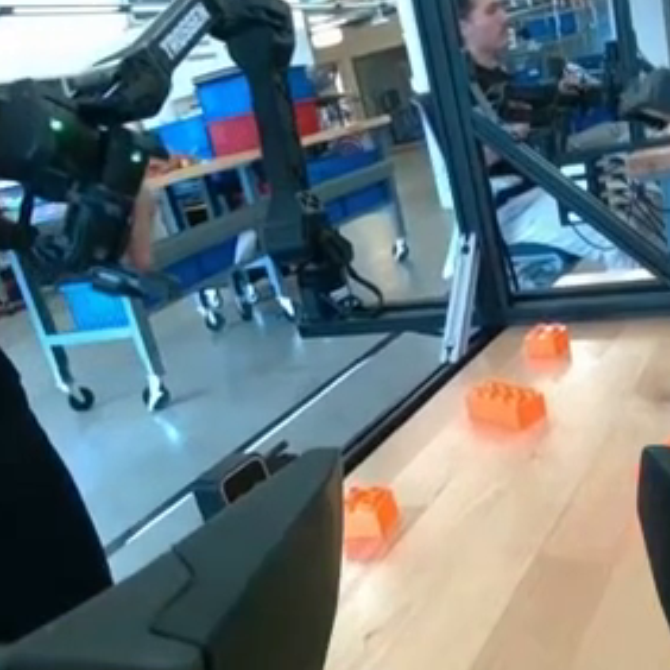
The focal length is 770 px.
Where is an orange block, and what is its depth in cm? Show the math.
Position in the image: (507, 405)
Edge pixels: (466, 395), (545, 415)
Span in the image = √((545 - 466)² + (415 - 395)²) = 81 px
Physical span ≈ 7.1 cm
Distance = focal length × physical span / span in the image = 770 × 7.1 / 81 = 67.5 cm
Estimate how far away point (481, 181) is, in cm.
84.9
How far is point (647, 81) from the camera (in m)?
0.430
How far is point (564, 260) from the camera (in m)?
0.956
